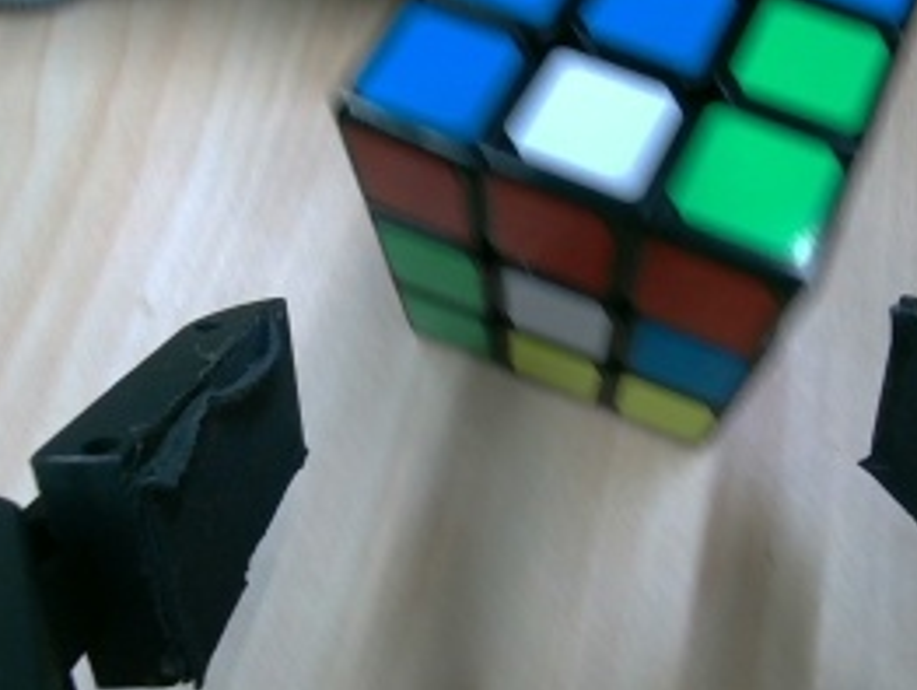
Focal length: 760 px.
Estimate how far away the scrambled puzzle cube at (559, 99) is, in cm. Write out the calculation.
Actual size ≈ 5.2 cm
Opposite edges: (386, 33), (834, 203)
Size in pixels = sqrt((834 - 386)^2 + (203 - 33)^2) = 479 px
Distance = focal length * actual size / size in pixels = 760 * 5.2 / 479 = 8.3 cm
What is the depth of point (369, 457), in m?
0.126
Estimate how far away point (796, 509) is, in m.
0.123
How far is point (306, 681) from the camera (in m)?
0.113
